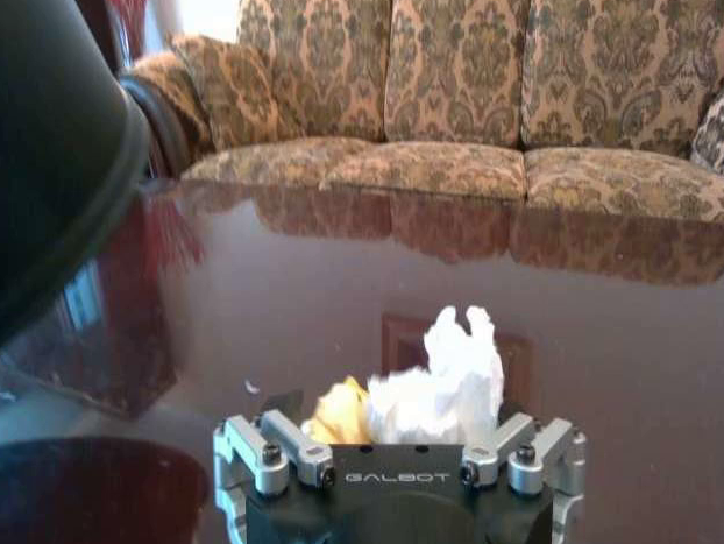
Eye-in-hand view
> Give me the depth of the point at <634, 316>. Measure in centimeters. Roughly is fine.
Somewhere near 35 cm.
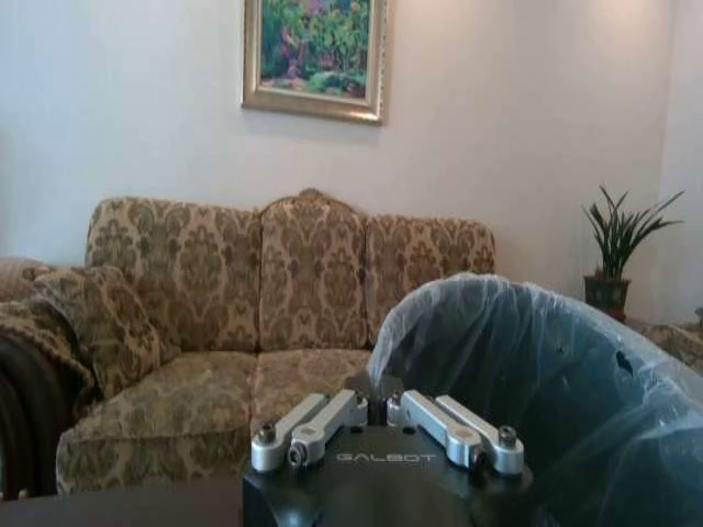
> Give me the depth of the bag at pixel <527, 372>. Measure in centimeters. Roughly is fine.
Somewhere near 31 cm.
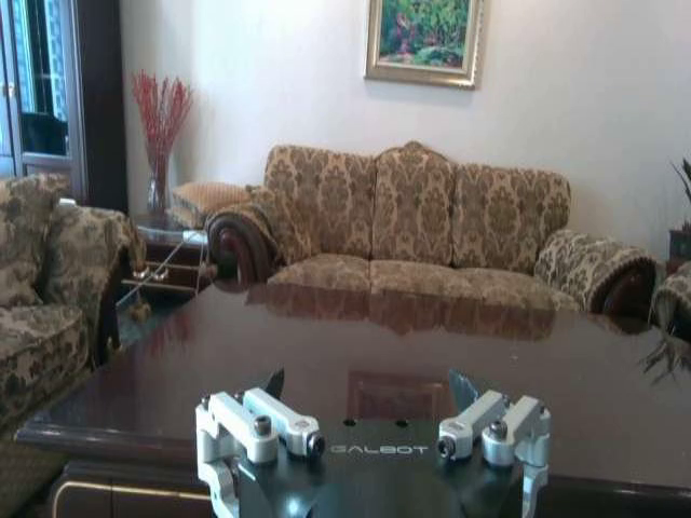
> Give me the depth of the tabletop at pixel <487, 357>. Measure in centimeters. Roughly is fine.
Somewhere near 98 cm.
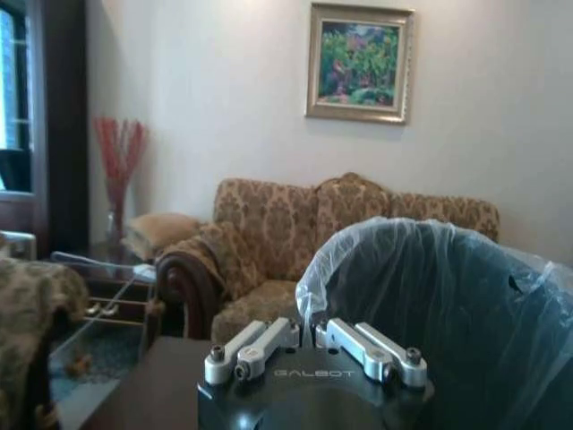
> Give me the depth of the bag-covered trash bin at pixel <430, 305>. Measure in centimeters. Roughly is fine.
Somewhere near 28 cm.
